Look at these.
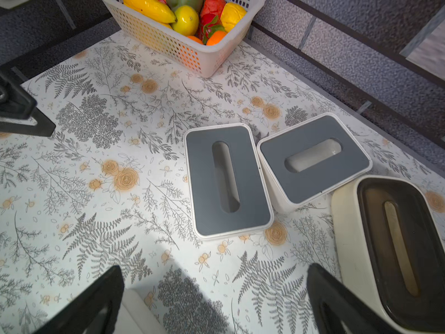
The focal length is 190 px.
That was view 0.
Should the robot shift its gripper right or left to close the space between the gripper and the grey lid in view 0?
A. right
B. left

A

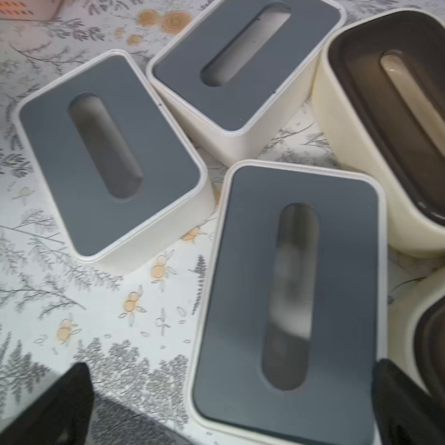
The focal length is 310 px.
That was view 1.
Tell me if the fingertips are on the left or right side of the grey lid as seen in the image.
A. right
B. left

A

